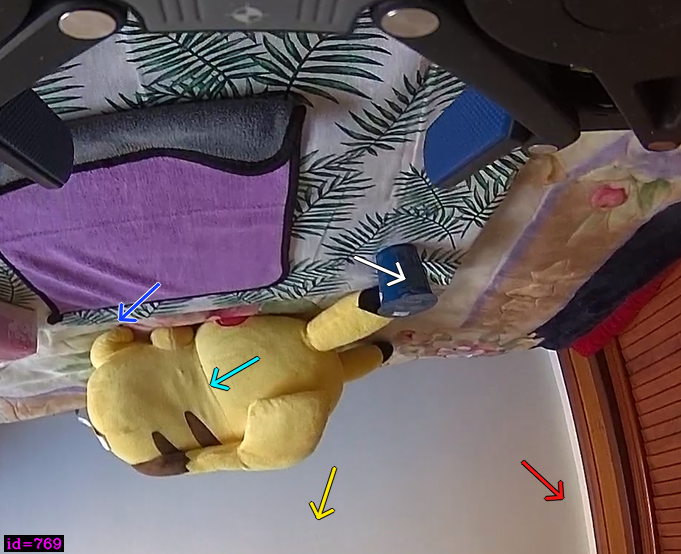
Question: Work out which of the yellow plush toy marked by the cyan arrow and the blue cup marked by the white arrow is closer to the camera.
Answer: blue cup

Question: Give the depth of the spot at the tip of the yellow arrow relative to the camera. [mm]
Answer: 1601

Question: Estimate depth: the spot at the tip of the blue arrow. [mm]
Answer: 638

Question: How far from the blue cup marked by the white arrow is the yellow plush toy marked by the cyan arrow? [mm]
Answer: 320

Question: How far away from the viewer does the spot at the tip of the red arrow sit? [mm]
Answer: 1725

